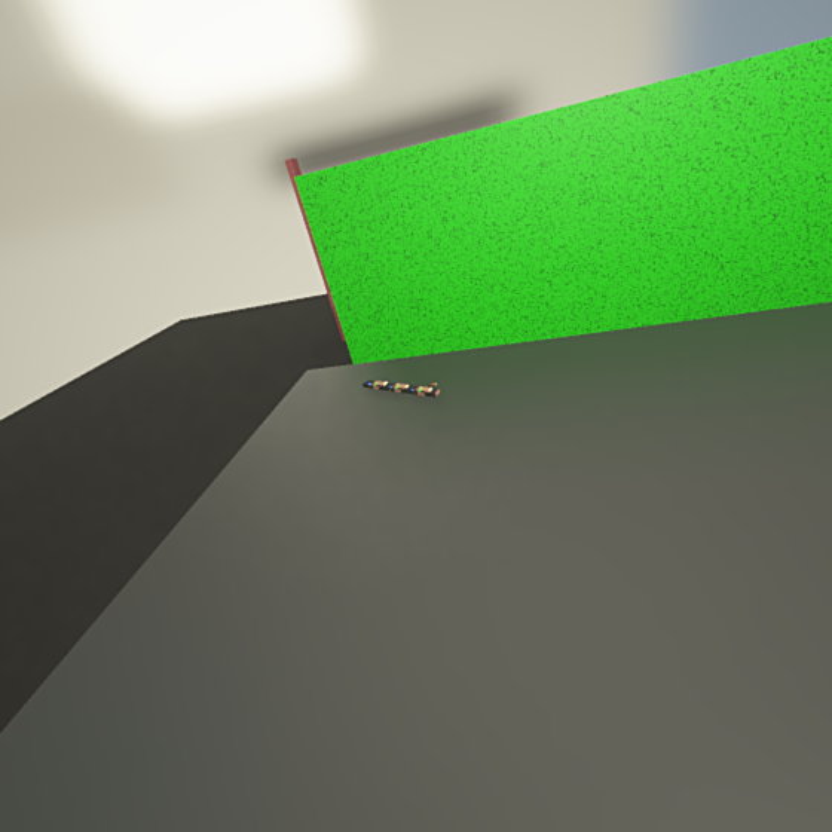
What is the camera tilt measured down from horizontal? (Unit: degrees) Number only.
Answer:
30
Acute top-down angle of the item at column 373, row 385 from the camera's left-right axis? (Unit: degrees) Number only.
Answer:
34
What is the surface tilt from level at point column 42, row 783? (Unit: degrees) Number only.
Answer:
0
